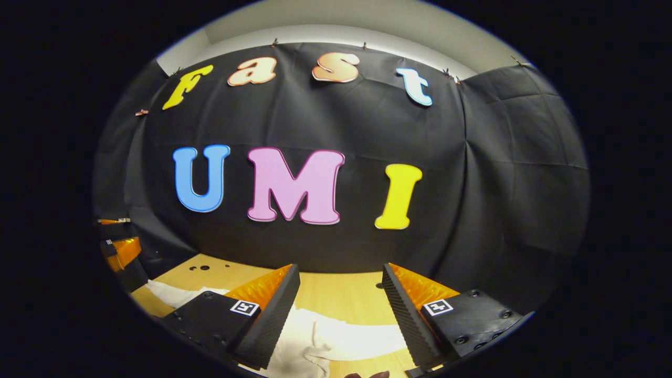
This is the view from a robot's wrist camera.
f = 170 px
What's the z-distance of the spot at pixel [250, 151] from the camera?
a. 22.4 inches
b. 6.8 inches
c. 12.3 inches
a
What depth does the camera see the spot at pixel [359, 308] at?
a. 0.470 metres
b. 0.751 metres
a
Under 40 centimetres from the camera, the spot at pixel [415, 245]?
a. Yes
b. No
b
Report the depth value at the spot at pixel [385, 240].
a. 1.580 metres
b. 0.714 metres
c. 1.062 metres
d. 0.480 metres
b
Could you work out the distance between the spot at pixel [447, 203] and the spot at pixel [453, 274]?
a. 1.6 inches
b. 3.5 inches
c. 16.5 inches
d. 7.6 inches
c
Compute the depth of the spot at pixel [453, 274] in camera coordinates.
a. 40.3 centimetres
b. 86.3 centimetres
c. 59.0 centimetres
c
